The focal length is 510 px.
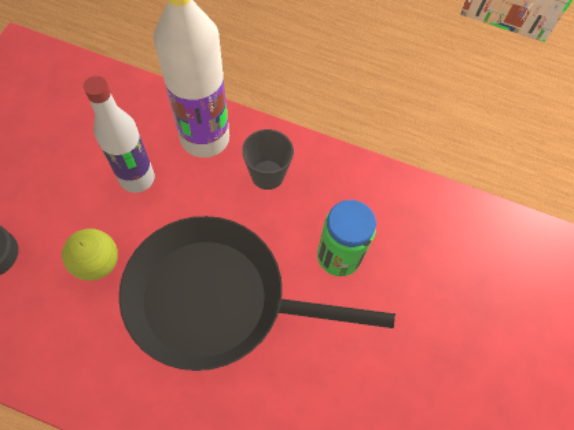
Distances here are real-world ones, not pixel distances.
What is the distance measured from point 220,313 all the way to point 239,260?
9.3 cm

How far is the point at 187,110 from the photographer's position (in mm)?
792

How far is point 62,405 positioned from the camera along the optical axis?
2.349ft

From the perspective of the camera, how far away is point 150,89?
3.167ft

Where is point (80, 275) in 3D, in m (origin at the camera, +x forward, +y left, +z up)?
(0.754, 0.304, -0.089)

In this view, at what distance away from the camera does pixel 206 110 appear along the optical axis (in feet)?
2.61

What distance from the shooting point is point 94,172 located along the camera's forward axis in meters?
0.89

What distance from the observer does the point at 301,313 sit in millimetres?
743

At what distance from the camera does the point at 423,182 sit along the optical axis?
0.90 m

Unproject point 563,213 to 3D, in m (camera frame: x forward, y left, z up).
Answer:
(1.945, -1.055, 0.004)

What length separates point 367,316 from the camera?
722mm

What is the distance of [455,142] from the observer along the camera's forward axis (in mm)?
2068

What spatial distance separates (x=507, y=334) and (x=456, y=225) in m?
0.20

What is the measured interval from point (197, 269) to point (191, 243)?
0.151 ft

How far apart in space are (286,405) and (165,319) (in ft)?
0.73

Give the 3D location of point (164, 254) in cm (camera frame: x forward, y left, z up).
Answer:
(81.4, 19.5, -6.4)

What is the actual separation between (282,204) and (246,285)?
0.16m

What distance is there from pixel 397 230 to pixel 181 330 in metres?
0.39
